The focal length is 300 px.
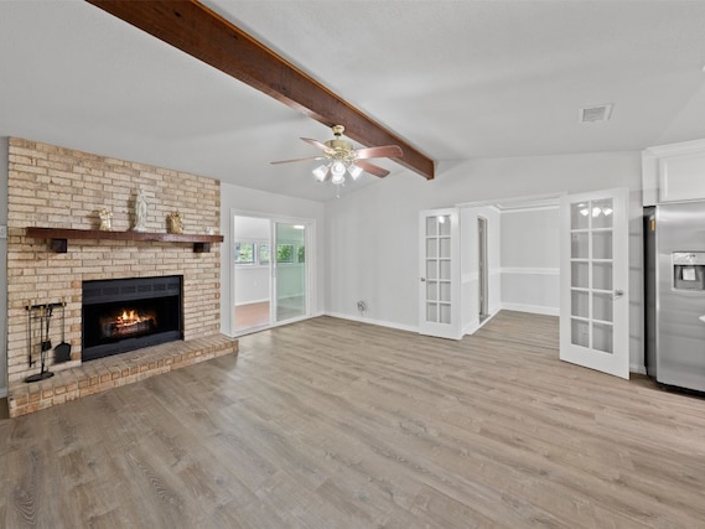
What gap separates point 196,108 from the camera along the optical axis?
274 centimetres

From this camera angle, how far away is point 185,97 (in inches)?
101

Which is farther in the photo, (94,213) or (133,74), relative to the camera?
(94,213)

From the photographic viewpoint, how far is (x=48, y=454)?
2.04 metres

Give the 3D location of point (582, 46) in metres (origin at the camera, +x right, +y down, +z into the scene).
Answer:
(1.39, -1.33, 1.89)

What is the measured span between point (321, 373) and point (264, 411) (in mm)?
942

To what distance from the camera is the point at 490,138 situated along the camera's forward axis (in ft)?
12.0

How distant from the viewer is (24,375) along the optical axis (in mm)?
2915

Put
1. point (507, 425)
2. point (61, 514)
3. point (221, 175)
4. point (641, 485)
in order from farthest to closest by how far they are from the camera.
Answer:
1. point (221, 175)
2. point (507, 425)
3. point (641, 485)
4. point (61, 514)

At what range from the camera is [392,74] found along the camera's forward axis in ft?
7.61

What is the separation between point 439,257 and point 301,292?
2.92 m

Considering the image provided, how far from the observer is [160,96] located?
97.8 inches

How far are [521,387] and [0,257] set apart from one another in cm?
534

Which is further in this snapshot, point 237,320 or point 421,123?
point 237,320

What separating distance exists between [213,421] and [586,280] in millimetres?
4416

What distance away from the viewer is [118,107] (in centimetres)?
257

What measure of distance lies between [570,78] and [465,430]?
274cm

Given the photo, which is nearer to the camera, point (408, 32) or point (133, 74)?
point (408, 32)

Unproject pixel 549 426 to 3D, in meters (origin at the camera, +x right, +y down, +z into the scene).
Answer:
(1.56, 1.30, 2.47)

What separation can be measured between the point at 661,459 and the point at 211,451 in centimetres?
308

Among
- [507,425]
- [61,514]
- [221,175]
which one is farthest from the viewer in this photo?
[221,175]

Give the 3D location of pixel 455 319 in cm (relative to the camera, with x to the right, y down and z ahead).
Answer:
(161, 86, 485)

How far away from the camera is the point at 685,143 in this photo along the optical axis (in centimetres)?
318
